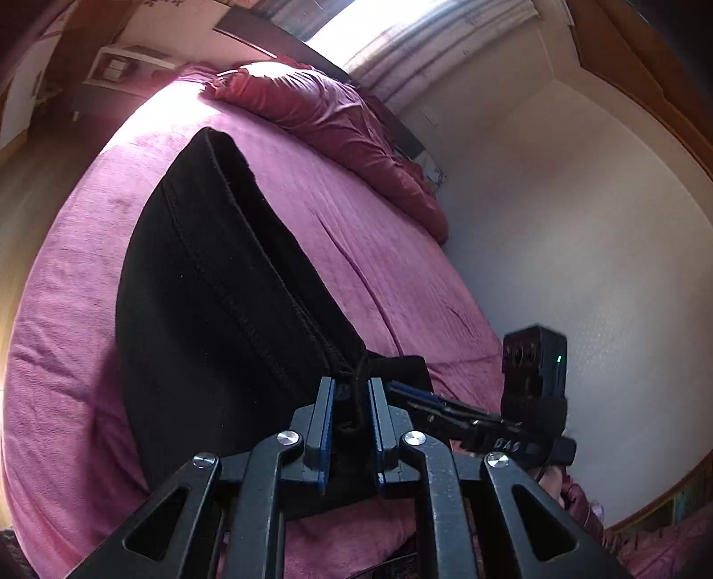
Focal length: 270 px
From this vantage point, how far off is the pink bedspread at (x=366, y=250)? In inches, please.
27.3 inches
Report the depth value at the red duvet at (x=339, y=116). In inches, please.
38.1 inches
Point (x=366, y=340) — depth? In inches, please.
17.8 inches
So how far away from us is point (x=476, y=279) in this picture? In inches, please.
81.8 inches
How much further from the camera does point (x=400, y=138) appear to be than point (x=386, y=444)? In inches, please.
69.4 inches
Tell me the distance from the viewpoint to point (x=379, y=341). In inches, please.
18.9 inches
